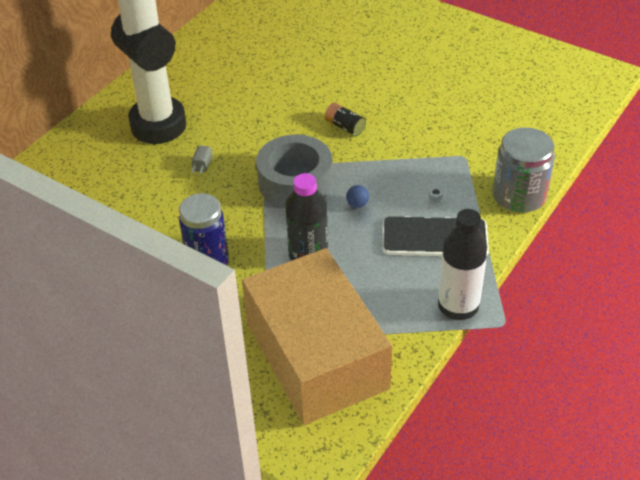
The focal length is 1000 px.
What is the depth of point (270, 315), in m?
1.241
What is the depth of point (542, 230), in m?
2.477
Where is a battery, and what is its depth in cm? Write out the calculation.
Position in the image: (345, 119)
Edge pixels: (327, 109), (363, 129)
Size in pixels = sqrt((363 - 327)**2 + (129 - 109)**2) = 41 px
Actual size ~ 6.7 cm
Depth = focal length * actual size / size in pixels = 1000 * 6.7 / 41 = 163.4 cm
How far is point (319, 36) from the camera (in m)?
1.808
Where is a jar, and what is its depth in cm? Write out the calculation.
Position in the image: (523, 170)
Edge pixels: (518, 211), (530, 128)
Size in pixels = sqrt((530 - 518)**2 + (211 - 128)**2) = 84 px
Actual size ~ 12.2 cm
Depth = focal length * actual size / size in pixels = 1000 * 12.2 / 84 = 145.2 cm
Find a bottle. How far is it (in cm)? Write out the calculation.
Position in the image: (306, 218)
Edge pixels: (286, 218), (326, 215)
Size in pixels = sqrt((326 - 286)**2 + (218 - 215)**2) = 40 px
Actual size ~ 5.6 cm
Depth = focal length * actual size / size in pixels = 1000 * 5.6 / 40 = 140.0 cm
